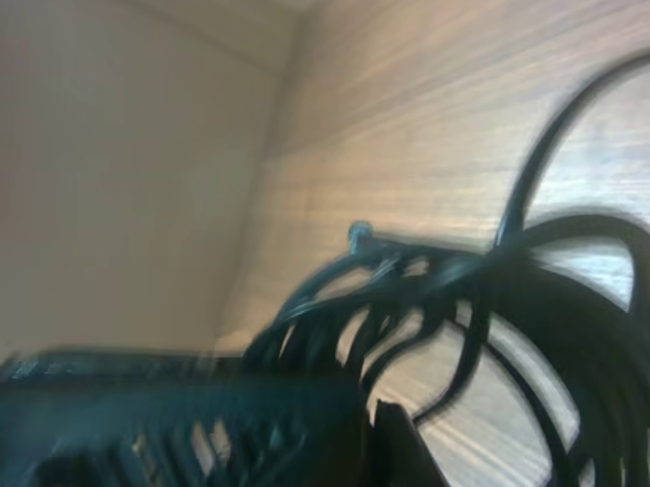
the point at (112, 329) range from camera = 30.9 in
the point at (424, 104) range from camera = 17.8 in
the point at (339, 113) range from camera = 24.5 in
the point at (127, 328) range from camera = 31.2 in
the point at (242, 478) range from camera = 3.9 in
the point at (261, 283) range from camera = 28.4 in
